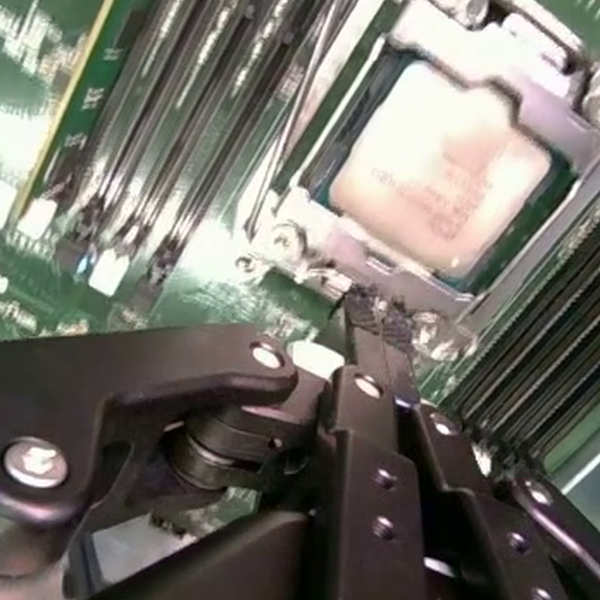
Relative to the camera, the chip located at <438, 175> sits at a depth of 16.5 centimetres.
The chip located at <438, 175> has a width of 4.4 centimetres.
